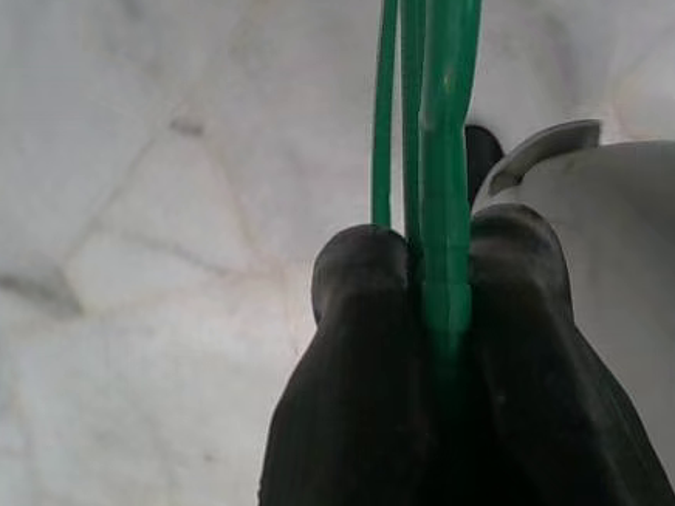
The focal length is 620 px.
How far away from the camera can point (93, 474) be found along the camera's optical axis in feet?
2.34

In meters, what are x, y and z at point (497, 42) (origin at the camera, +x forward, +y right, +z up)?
(0.541, 0.143, 0.188)

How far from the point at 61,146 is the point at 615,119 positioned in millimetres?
527

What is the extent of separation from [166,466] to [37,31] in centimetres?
46.5

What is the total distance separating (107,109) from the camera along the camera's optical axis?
61.0cm

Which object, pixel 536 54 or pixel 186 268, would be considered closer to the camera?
pixel 536 54

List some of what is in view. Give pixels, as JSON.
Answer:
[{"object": "green hanger", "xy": [424, 53]}]

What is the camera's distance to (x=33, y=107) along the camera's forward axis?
619mm

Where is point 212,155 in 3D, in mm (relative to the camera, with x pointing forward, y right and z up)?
(608, -119, 95)

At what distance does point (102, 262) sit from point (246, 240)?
0.15 metres

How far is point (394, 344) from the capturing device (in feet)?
0.21

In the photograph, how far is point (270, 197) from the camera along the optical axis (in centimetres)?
61.0

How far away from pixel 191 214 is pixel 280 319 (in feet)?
0.45

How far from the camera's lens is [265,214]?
0.61 metres

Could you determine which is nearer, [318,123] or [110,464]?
[318,123]

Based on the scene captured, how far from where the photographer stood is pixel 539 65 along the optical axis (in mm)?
541

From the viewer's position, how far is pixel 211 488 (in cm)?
70.4
